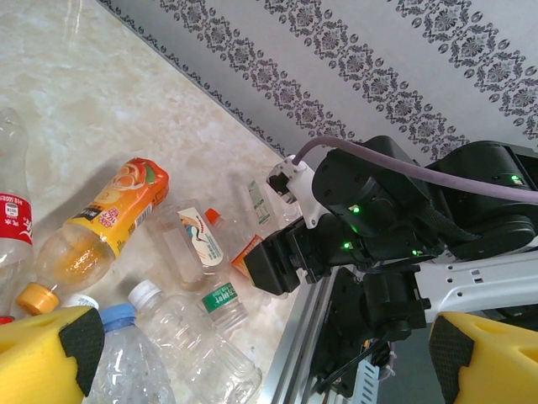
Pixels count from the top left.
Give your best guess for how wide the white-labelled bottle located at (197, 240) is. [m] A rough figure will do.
0.08 m
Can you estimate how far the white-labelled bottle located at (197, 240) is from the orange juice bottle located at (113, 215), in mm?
95 mm
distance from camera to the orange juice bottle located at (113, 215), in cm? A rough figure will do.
35 cm
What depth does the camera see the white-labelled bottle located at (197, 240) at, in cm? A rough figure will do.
39 cm
